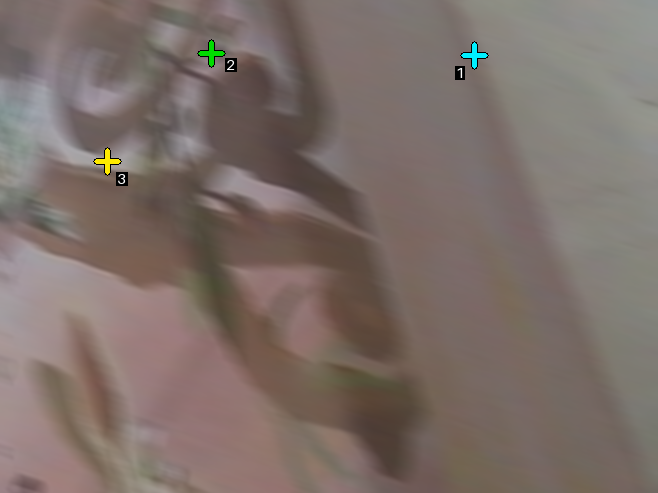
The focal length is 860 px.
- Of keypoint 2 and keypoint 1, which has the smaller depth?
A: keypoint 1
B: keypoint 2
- B
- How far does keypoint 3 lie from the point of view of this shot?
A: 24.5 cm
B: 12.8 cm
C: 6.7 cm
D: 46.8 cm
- B
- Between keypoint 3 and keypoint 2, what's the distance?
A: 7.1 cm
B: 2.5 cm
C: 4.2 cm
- B
